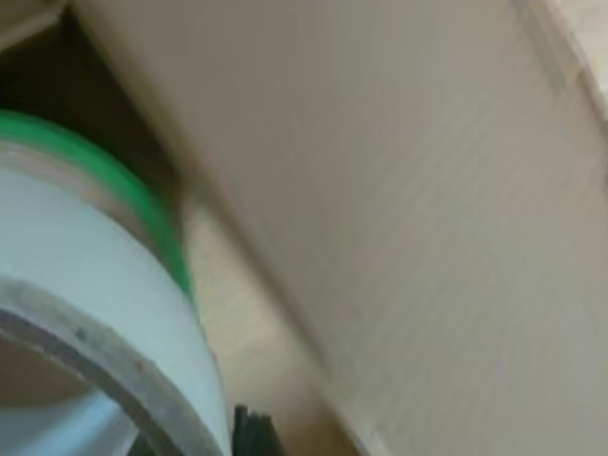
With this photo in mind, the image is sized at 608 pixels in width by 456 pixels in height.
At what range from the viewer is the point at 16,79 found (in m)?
0.17

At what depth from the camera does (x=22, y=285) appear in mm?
66

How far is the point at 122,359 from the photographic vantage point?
7.2 centimetres

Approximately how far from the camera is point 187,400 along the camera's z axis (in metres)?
0.08

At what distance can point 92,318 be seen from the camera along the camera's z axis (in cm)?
7.0

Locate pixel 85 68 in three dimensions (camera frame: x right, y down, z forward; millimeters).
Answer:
(-58, -42, 179)

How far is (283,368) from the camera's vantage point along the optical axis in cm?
20.9

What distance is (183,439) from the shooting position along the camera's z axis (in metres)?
0.08

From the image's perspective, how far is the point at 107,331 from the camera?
0.07 m

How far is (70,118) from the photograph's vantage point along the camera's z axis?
0.18 metres
